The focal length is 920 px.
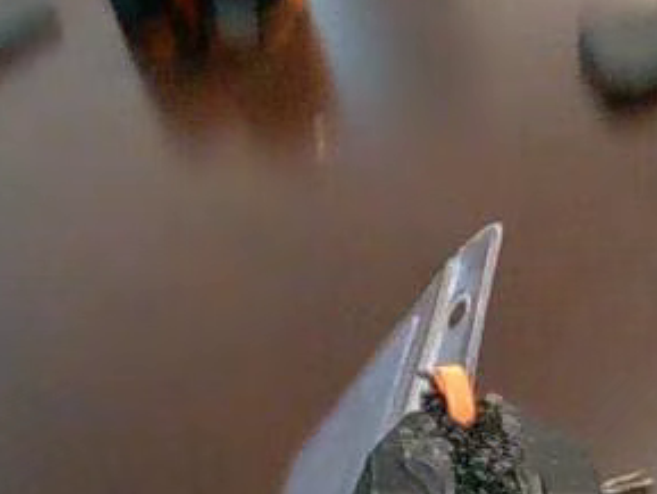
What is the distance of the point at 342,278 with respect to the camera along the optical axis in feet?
1.150

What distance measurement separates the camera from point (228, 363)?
32.6cm

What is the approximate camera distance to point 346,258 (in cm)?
36.2

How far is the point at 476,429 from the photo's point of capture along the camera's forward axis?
0.309ft

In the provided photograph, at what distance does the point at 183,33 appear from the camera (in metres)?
0.630

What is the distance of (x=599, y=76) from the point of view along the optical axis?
1.420 ft

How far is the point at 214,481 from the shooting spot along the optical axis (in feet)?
0.900
